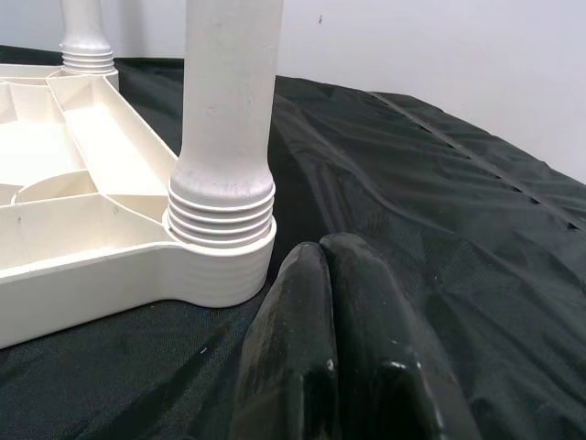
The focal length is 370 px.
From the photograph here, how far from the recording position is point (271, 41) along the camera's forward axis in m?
0.135

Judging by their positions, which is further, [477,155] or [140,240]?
[477,155]

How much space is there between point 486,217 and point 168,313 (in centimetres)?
23.1

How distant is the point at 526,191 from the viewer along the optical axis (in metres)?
0.337

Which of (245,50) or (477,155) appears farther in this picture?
(477,155)

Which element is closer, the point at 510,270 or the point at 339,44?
the point at 510,270

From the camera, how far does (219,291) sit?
16.2 cm

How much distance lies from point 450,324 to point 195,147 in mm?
137

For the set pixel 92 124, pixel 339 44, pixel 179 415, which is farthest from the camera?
pixel 339 44

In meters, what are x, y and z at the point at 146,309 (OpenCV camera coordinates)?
(-0.065, 0.043, 0.165)

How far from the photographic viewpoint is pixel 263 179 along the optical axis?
0.521 feet

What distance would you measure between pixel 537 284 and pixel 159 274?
7.93 inches

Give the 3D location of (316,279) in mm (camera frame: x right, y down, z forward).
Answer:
(5, 13, 71)

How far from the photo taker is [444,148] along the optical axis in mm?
411

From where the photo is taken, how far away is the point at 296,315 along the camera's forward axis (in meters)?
0.062

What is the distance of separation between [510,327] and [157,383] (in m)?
0.158

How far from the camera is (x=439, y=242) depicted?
0.229m

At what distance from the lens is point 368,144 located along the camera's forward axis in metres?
0.380

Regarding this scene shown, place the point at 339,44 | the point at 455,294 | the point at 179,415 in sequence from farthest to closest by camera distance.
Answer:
the point at 339,44 → the point at 455,294 → the point at 179,415

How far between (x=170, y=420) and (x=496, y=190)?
12.48 inches

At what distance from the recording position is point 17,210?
0.536 ft

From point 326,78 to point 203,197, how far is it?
1.716 feet

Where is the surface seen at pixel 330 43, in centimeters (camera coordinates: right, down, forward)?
(6.2, -26.8, 59.3)
